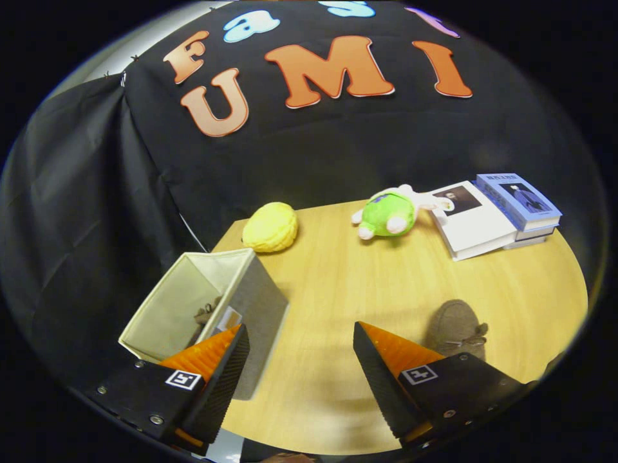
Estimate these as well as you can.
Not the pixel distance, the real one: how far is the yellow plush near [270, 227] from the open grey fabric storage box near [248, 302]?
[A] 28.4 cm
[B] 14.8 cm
[A] 28.4 cm
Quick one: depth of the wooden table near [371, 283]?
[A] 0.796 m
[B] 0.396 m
[B] 0.396 m
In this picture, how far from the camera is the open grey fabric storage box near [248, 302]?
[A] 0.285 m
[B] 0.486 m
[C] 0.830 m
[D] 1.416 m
[A] 0.285 m
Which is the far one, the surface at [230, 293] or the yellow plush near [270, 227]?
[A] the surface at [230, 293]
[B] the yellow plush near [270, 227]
[B] the yellow plush near [270, 227]
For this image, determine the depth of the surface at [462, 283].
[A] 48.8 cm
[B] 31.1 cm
[B] 31.1 cm
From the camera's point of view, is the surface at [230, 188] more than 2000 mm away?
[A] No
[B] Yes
[A] No
